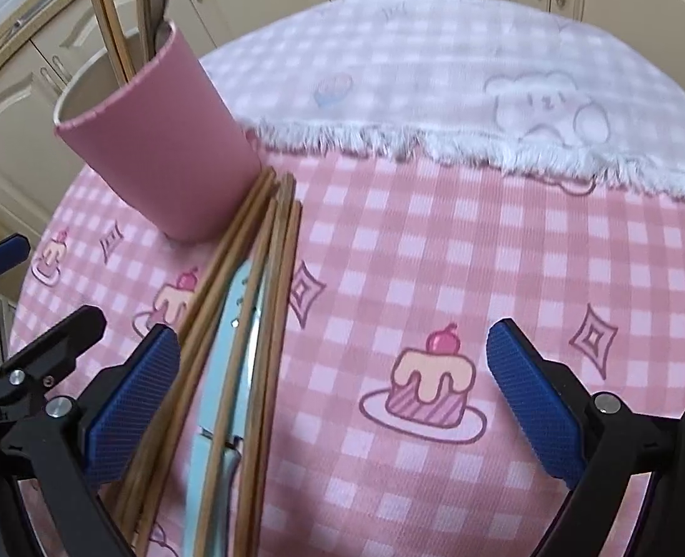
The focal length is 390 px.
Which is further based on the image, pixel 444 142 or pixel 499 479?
pixel 444 142

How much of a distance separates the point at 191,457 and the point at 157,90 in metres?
0.177

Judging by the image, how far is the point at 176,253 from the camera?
227mm

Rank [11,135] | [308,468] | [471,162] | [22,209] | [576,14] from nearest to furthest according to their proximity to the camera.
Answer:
[308,468] → [471,162] → [576,14] → [11,135] → [22,209]

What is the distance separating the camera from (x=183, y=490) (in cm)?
16.6

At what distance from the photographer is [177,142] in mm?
164

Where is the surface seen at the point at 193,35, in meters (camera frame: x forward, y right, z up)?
(0.901, -0.442, 0.695)

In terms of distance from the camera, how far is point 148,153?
0.158 metres

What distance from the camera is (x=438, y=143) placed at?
205 millimetres

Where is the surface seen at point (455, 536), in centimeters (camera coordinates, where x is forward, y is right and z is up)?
(13.3, 4.7, -11.2)

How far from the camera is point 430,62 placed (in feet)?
0.770

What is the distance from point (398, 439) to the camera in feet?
0.514

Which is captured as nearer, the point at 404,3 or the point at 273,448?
the point at 273,448

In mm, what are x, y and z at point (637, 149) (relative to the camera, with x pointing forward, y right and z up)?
(170, 176, 67)

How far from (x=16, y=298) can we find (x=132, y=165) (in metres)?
1.400

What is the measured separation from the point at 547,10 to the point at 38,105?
127.0cm

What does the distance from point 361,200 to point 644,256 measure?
0.158m

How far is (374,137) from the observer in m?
0.217

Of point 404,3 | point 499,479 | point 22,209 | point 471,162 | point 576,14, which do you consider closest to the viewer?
point 499,479

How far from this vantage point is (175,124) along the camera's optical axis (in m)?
0.157

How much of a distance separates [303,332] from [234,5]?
3.724 feet

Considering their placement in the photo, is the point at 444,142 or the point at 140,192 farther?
the point at 444,142

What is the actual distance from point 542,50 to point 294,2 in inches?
44.17
